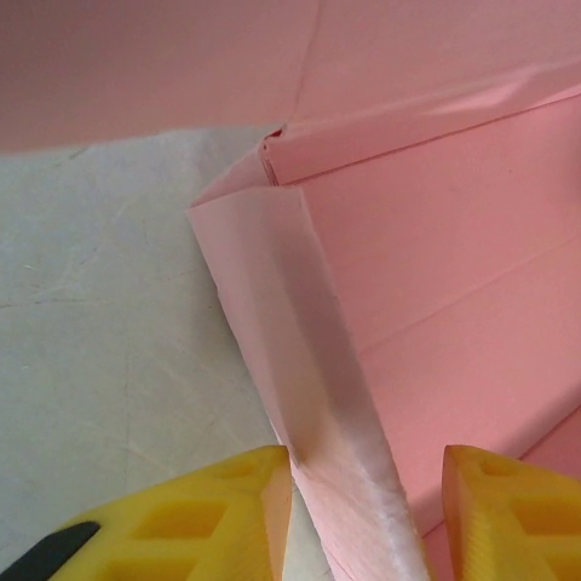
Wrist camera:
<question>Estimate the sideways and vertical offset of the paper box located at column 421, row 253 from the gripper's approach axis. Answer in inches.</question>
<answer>0.6 to the right and 1.1 up</answer>
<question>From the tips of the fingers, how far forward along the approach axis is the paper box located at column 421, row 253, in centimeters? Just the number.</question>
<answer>4.6</answer>
